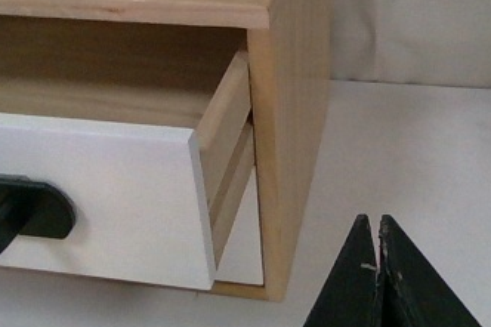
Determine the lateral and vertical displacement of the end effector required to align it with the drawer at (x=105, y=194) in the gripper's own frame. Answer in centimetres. 8.8 to the left, then 7.7 down
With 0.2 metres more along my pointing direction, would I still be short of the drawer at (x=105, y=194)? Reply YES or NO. NO.
